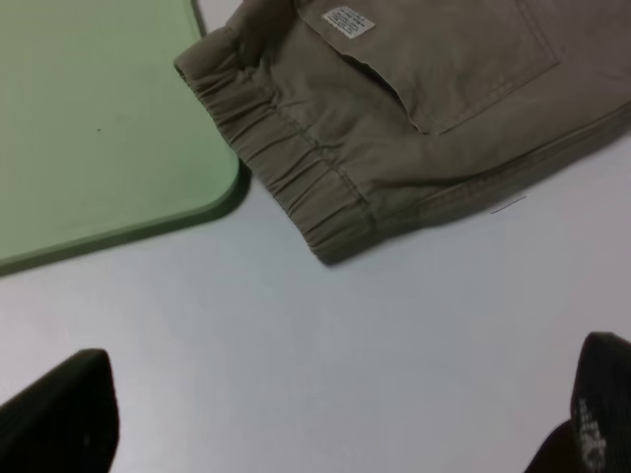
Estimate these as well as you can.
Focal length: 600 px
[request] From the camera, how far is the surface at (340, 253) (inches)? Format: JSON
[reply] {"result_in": 14.6}
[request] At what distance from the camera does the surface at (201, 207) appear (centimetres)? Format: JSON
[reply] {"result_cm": 37.5}
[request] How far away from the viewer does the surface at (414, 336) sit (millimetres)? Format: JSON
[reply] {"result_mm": 348}
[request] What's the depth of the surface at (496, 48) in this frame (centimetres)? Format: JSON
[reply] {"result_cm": 40.3}
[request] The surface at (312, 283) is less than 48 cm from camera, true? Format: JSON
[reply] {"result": true}
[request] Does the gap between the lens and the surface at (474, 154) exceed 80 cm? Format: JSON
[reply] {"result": false}
